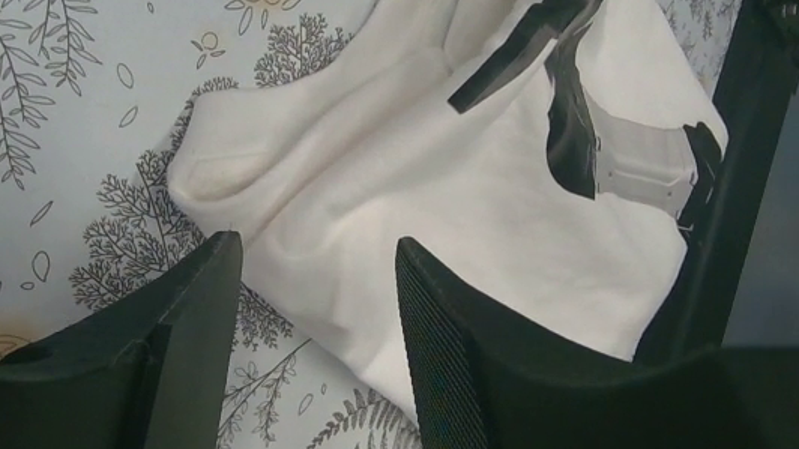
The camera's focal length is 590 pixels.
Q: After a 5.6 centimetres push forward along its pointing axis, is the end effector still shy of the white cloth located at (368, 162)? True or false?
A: false
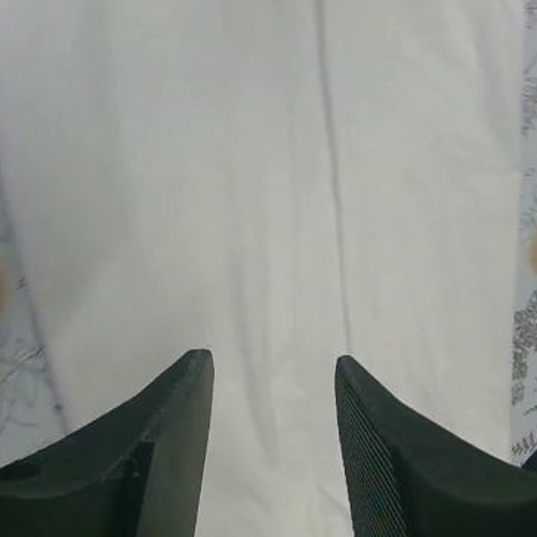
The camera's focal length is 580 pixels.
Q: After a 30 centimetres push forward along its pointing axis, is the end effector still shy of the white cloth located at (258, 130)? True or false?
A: false
